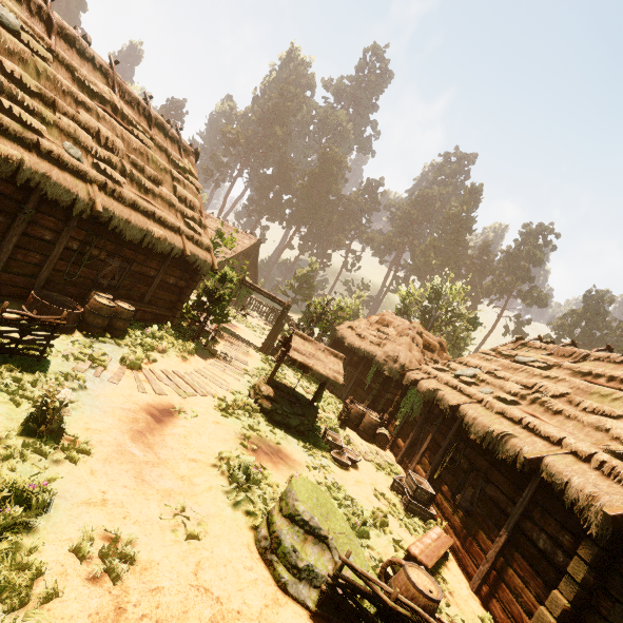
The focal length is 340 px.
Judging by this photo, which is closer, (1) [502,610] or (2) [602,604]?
(2) [602,604]

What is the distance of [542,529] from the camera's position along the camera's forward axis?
23.9ft

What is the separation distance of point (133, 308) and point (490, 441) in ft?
37.9

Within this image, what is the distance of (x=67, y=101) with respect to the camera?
32.1ft

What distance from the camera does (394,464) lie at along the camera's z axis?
14051 millimetres

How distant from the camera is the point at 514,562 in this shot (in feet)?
24.4

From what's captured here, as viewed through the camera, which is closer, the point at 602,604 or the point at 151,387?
the point at 602,604

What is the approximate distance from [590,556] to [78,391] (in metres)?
10.2

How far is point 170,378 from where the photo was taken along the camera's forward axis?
10084 millimetres

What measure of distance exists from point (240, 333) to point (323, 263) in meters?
40.1

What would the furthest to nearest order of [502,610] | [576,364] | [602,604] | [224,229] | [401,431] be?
[224,229] → [401,431] → [576,364] → [502,610] → [602,604]

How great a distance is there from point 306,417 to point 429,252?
5404 cm

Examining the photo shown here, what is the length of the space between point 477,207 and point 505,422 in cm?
6131

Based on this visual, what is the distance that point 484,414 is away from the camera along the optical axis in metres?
10.7

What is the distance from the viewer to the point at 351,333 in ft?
71.1

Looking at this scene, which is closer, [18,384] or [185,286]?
[18,384]

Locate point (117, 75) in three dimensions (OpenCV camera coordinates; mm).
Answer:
(-7125, -8665, 12294)

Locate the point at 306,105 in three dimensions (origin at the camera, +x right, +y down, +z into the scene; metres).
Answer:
(-1.27, -47.20, 77.79)

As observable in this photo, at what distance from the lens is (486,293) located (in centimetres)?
5709

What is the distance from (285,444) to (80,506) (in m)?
6.05

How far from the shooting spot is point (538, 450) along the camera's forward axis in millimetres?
8082

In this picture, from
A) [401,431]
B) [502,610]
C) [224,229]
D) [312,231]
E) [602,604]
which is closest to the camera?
[602,604]

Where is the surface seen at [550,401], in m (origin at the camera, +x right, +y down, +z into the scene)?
(7.05, 2.64, 10.08)
